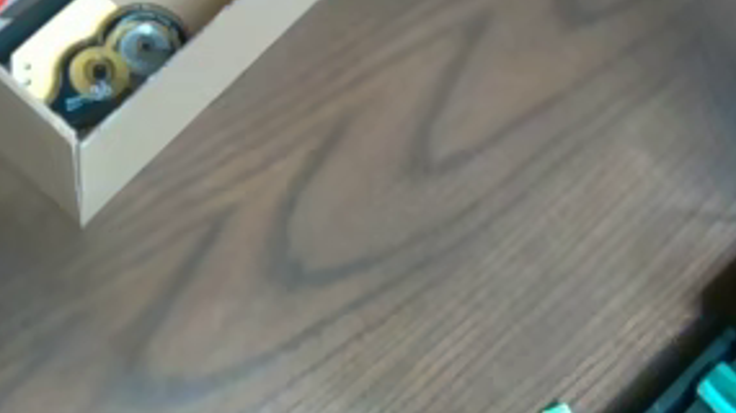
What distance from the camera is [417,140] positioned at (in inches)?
18.34

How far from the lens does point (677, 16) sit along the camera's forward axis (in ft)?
1.791

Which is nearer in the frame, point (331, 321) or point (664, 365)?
point (331, 321)

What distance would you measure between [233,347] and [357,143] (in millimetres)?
129

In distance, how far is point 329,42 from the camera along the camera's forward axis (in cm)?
47.2

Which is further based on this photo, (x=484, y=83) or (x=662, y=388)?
(x=484, y=83)

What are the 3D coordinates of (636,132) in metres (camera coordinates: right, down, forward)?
(0.145, -0.039, 0.508)

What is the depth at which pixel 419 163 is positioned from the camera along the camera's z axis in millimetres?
461

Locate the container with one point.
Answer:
(207, 65)

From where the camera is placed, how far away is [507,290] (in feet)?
1.478

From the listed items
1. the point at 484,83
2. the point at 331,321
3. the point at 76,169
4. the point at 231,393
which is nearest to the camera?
the point at 76,169

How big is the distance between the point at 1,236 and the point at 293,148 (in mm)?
155

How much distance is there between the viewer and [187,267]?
15.92 inches

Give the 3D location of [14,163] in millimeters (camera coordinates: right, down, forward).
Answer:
(-174, -22, 394)

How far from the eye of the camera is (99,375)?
1.224 ft

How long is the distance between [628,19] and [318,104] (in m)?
0.199

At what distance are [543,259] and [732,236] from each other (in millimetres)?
113

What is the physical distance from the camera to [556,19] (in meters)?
0.521
